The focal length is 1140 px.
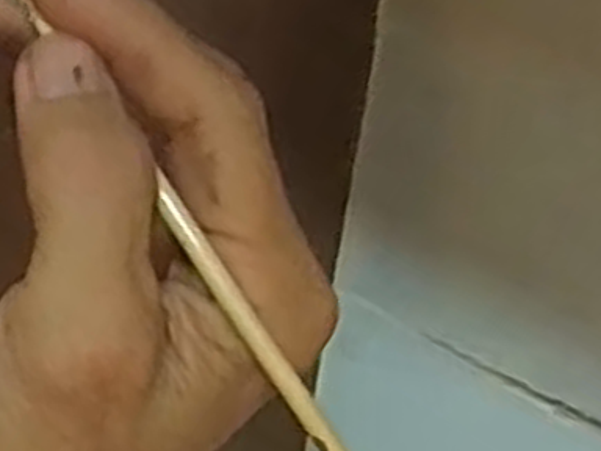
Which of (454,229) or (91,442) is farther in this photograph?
(454,229)

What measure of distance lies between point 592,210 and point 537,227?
0.017m

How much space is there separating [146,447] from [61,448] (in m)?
0.019

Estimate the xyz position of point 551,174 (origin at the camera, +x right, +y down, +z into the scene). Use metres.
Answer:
(0.063, -0.013, 0.298)

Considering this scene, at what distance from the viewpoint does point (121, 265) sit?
19.0 cm

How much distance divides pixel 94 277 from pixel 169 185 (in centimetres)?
3.3

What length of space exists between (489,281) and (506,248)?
12 millimetres

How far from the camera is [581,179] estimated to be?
293mm

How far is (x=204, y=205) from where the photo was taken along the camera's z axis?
0.215 m

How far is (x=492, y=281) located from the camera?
0.318 meters

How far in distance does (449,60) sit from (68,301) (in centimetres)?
16.0

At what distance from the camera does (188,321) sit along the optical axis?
0.210 m

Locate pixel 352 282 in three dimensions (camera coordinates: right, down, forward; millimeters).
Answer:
(16, 18, 353)

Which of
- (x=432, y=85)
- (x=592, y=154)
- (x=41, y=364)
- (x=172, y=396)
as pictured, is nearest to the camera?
(x=41, y=364)

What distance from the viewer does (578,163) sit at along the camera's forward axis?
0.959ft

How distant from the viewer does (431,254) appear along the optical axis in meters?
0.331

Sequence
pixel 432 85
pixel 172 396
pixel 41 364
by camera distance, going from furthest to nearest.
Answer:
pixel 432 85, pixel 172 396, pixel 41 364

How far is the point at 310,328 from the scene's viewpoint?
8.75 inches

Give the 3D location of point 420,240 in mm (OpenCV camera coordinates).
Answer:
(34, 4, 333)

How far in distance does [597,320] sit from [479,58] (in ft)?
0.244

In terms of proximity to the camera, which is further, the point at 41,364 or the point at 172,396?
the point at 172,396

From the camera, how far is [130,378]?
0.193 meters

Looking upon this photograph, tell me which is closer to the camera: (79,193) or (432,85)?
(79,193)
